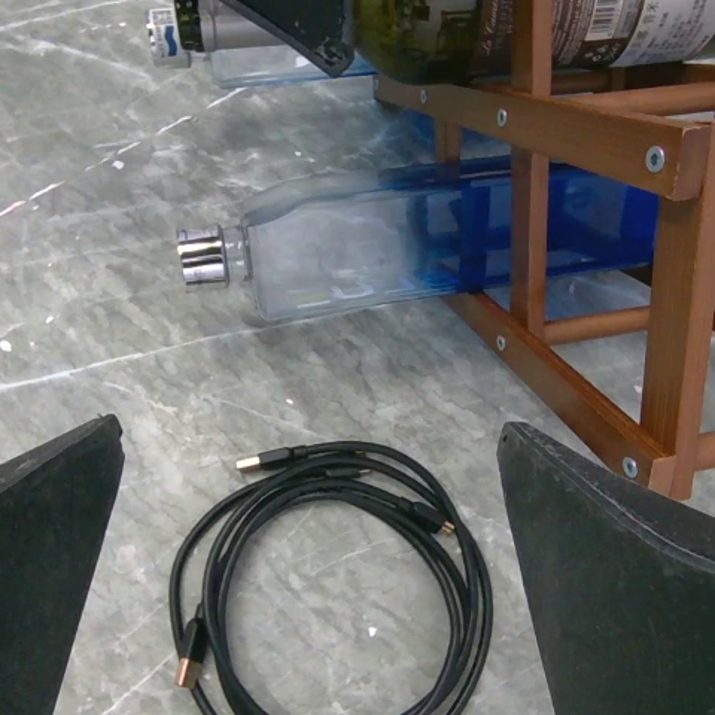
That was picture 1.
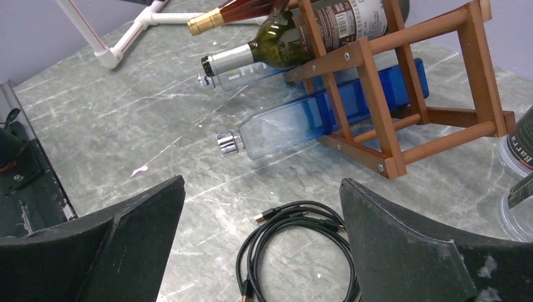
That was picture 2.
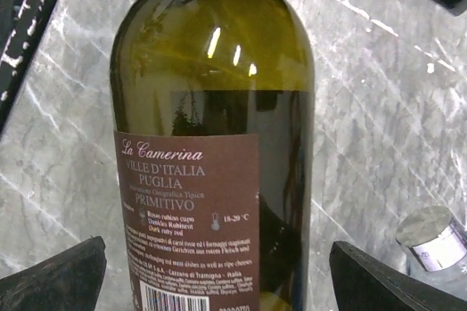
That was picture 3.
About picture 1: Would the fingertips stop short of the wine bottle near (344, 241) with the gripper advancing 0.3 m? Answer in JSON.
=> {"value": false}
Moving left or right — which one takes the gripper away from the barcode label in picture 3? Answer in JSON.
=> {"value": "right"}
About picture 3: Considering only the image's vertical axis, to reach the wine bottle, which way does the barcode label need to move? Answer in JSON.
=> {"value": "up"}
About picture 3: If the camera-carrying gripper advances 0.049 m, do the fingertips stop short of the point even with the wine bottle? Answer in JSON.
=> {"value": false}
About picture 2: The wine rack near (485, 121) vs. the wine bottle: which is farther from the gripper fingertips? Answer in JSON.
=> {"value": "wine bottle"}
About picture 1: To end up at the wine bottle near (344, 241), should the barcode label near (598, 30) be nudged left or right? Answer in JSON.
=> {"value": "left"}
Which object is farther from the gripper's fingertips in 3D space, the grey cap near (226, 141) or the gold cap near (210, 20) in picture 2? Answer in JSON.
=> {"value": "gold cap"}
